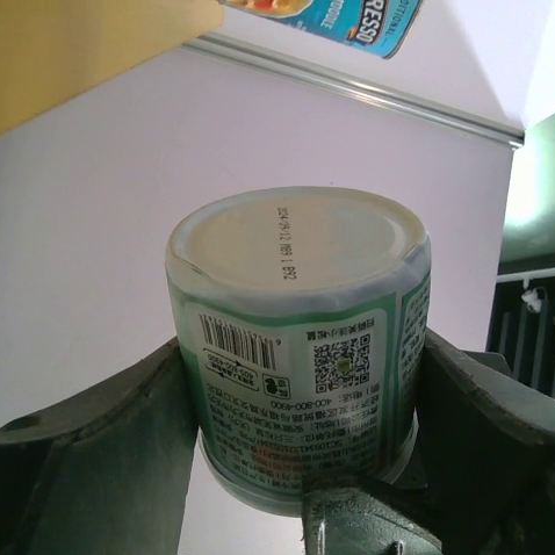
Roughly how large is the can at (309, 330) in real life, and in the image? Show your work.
Physical size ≈ 7.7 cm
Edge pixels: (286, 188), (333, 470)
Apparent size = √((333 − 286)² + (470 − 188)²) = 286 px
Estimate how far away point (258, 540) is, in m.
0.755
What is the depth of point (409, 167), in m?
0.871
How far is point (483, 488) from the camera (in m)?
0.081
